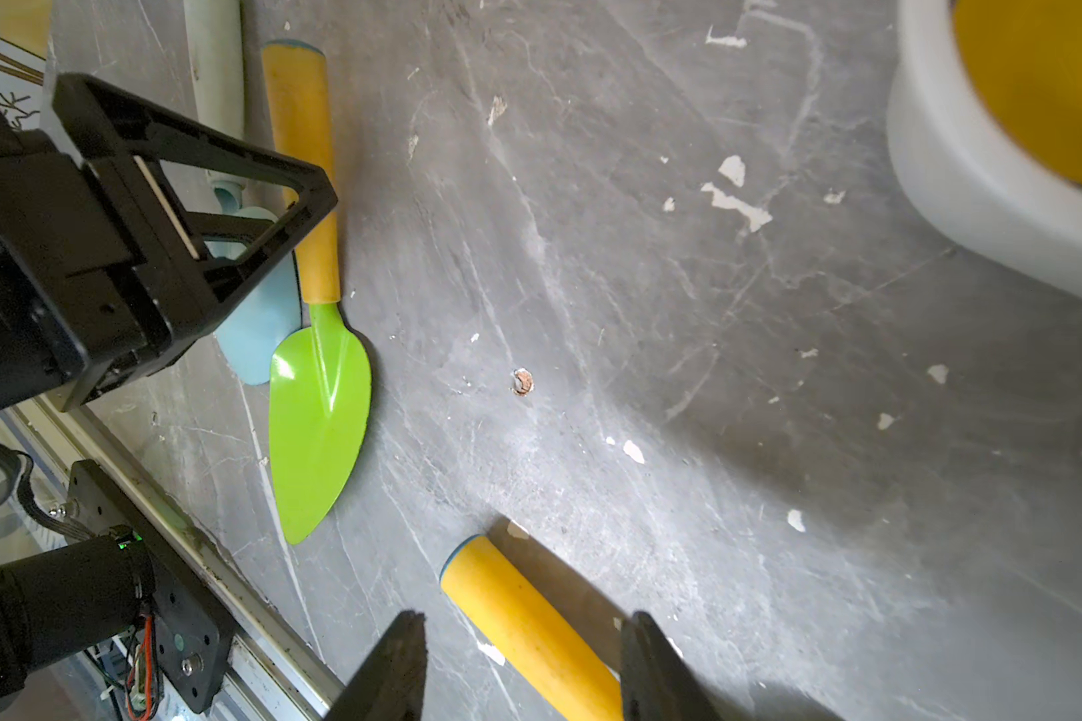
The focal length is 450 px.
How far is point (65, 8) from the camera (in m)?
0.34
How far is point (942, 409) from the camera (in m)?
0.13
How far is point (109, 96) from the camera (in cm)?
12.2
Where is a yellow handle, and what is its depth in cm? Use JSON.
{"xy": [512, 614], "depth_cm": 16.5}
